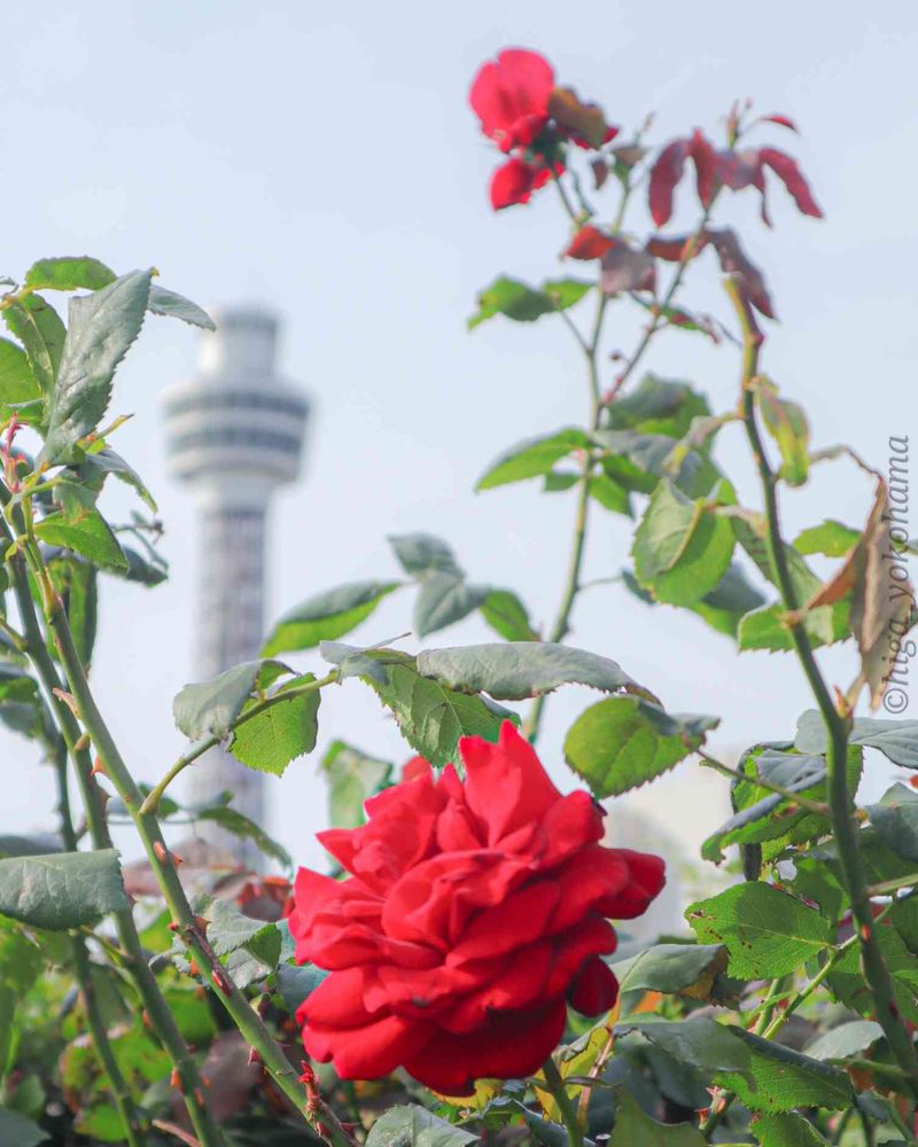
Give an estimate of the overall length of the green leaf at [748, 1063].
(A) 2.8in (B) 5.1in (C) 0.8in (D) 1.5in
A

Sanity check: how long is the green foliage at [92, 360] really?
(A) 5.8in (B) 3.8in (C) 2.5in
C

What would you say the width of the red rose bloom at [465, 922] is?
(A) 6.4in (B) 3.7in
B

